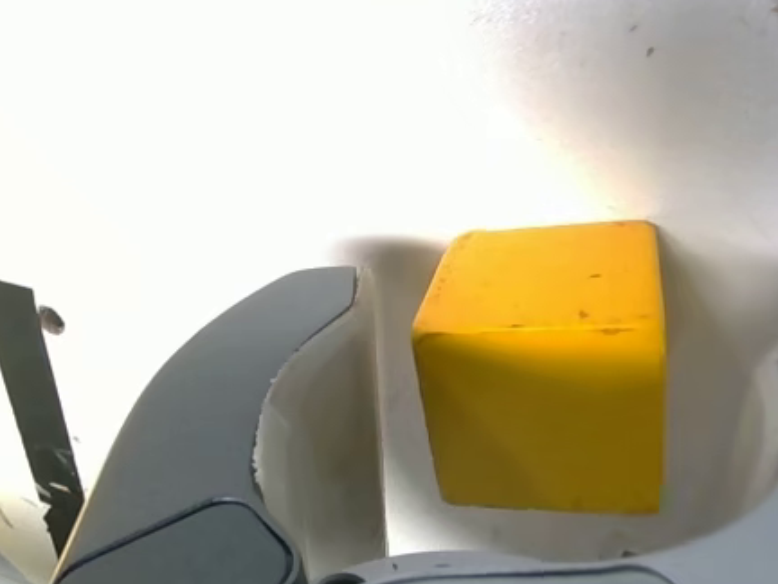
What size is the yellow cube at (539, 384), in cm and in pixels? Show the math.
Physical span ≈ 5.3 cm
Edge pixels: (539, 229), (539, 507)
Span in pixels = 507 − 229 = 278 px
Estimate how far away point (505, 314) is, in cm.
11.2
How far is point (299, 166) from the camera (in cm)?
15.2
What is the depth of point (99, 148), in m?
0.17
